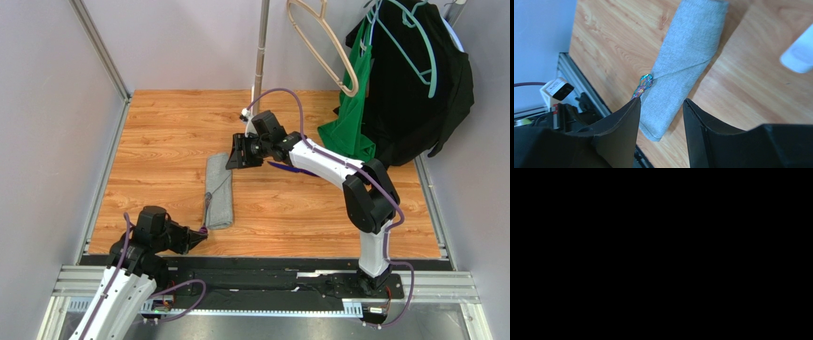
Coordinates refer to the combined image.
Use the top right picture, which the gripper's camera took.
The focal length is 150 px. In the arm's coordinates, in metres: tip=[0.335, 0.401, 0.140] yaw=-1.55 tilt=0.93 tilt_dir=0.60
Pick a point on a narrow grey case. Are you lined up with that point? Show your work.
Narrow grey case: at (688, 59)
Going straight down, the gripper lands at: (706, 85)
Gap right in the image: about -0.021 m
Gap up in the image: about 0.041 m
Image right, in the arm's axes = (cos(yaw), sin(yaw)) = (cos(-1.55), sin(-1.55)) = (0.021, -1.000)
Image up, in the arm's axes = (-sin(yaw), cos(yaw)) = (1.000, 0.021)
Move = gap right * image right + gap up * image up = -0.021 * (0.021, -1.000) + 0.041 * (1.000, 0.021) = (0.041, 0.022) m
Target = tip + move = (0.335, 0.401) + (0.041, 0.022) = (0.376, 0.423) m
Length of the move = sqrt(0.041^2 + 0.022^2) = 0.047 m
Lined up (within 0.02 m)? 0.047 >= 0.02, so no
